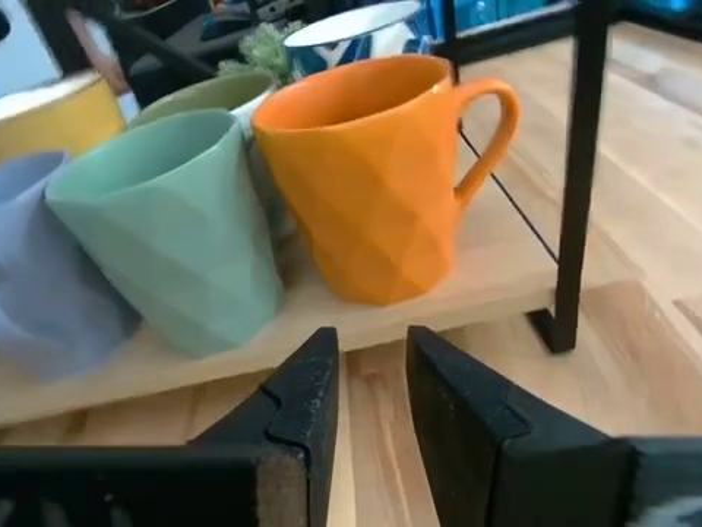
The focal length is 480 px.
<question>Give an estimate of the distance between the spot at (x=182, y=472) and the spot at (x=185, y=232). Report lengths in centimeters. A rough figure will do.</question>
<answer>17 centimeters</answer>
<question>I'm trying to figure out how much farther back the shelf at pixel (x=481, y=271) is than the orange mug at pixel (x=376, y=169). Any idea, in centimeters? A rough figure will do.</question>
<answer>6 centimeters</answer>
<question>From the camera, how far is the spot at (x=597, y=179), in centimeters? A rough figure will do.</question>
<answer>36 centimeters</answer>
